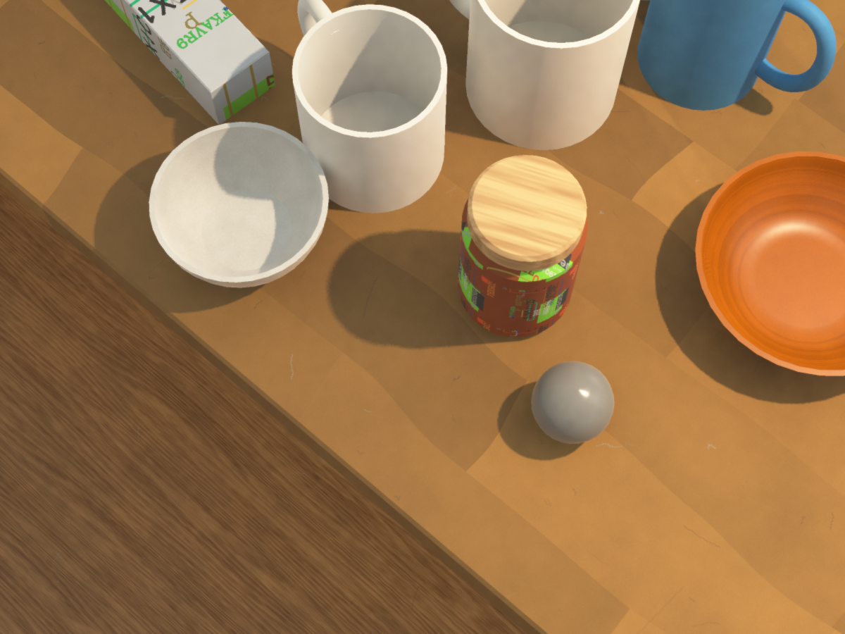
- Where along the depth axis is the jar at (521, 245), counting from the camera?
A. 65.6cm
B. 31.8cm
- A.
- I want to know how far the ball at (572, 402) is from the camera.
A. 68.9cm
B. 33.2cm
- A.
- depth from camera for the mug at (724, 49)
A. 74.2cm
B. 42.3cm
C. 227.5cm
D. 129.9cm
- A.
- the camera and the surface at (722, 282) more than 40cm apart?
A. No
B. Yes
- B.
